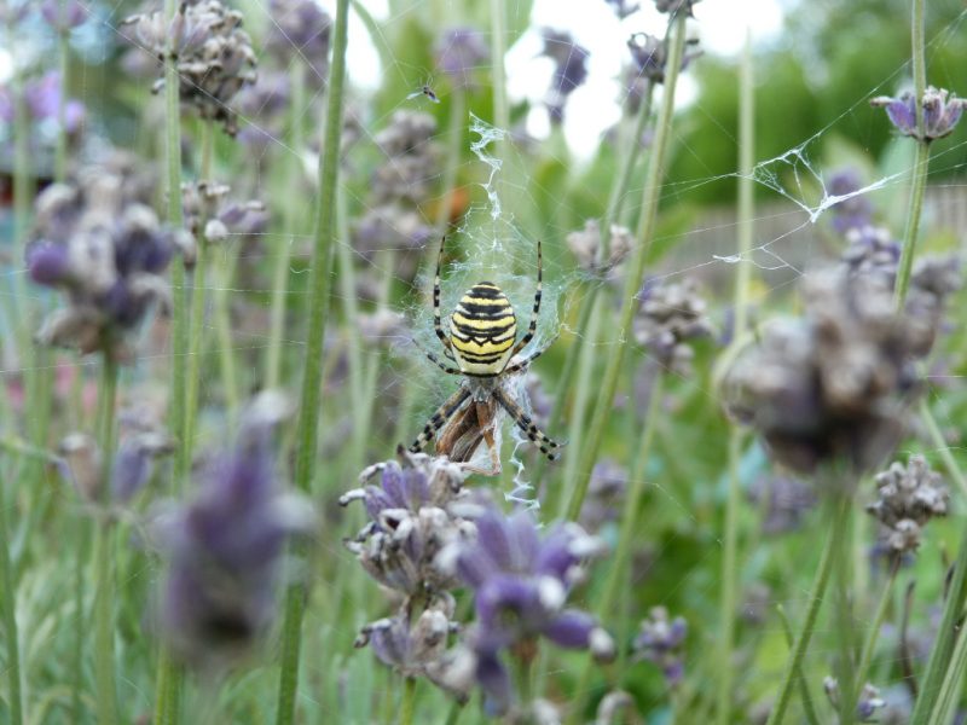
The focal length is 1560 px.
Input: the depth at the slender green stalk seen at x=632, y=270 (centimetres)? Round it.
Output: ~23 centimetres
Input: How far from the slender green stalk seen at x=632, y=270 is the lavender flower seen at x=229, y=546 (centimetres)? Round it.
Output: ~10 centimetres
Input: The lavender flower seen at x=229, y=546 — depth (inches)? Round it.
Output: ~6 inches
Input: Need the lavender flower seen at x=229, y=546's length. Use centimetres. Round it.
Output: ~3 centimetres
